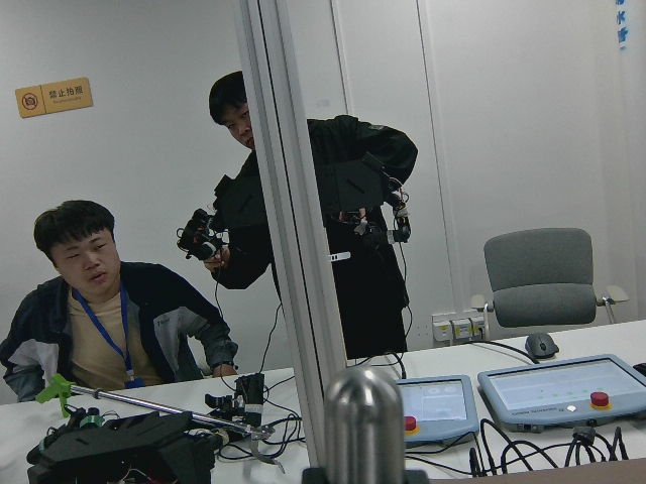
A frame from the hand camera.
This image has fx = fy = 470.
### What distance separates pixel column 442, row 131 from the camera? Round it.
approx. 2.4 m

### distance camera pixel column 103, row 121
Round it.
approx. 2.5 m

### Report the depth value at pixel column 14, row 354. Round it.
approx. 1.4 m

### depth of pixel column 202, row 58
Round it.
approx. 2.4 m

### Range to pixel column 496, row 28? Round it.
approx. 2.4 m

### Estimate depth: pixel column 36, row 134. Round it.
approx. 2.5 m

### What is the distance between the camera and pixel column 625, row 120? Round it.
approx. 2.2 m

